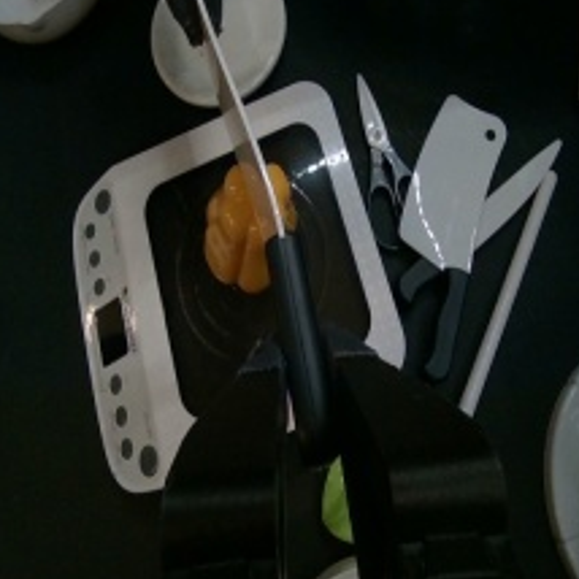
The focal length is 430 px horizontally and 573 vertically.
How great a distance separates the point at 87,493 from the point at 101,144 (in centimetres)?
17.2

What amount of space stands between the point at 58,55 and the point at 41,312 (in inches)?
5.81

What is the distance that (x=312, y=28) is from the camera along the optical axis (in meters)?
0.30

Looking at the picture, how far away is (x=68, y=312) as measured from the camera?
27.2cm

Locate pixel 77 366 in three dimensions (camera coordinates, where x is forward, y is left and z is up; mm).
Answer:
(264, 132, -36)

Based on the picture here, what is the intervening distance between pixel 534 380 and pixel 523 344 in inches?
0.65

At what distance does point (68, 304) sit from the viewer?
27.3 centimetres

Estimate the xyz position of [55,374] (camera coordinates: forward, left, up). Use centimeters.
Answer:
(26.4, 14.6, -4.0)

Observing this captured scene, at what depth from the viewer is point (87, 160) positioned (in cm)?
29.4

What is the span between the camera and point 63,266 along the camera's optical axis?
0.28m

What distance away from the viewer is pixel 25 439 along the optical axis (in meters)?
0.26

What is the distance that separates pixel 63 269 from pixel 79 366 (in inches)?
2.01

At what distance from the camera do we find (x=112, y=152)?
0.964 ft

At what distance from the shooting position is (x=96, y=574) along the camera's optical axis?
237 mm

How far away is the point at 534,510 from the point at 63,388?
28.5cm

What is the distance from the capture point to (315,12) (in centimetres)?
30.8

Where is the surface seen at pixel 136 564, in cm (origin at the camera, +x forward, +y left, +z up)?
(23.7, 8.6, -11.6)

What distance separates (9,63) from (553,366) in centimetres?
40.4
